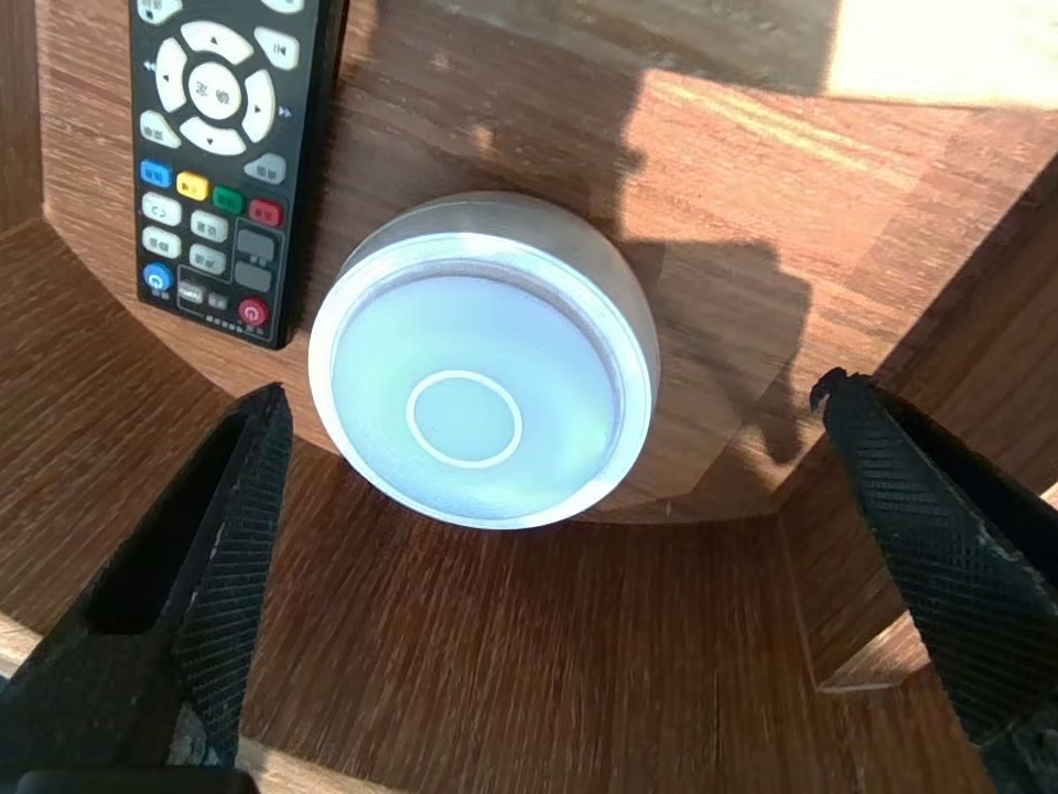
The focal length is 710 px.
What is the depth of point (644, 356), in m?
0.151
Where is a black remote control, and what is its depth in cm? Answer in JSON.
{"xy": [230, 58], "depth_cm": 17.9}
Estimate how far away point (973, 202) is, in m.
0.167
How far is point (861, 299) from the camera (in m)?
0.186
